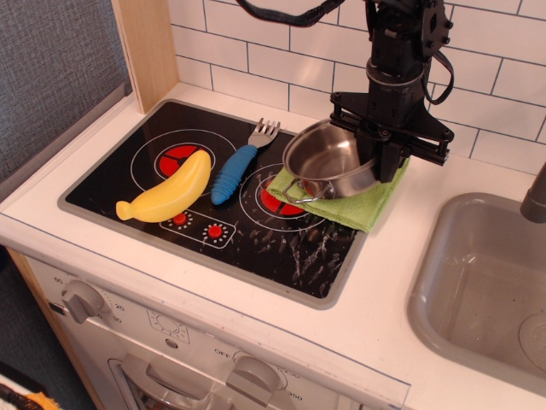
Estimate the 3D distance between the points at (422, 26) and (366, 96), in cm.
10.2
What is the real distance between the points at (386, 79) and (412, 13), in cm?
5.6
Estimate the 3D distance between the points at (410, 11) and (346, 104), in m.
0.113
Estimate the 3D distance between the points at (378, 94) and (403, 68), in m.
0.033
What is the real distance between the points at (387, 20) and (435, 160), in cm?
11.6
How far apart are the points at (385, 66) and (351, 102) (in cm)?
5.9
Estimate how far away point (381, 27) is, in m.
0.341
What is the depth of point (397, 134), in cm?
41.5
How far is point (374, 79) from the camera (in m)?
0.363
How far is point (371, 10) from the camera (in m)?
0.342
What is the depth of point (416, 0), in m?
0.305
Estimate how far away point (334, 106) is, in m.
0.429
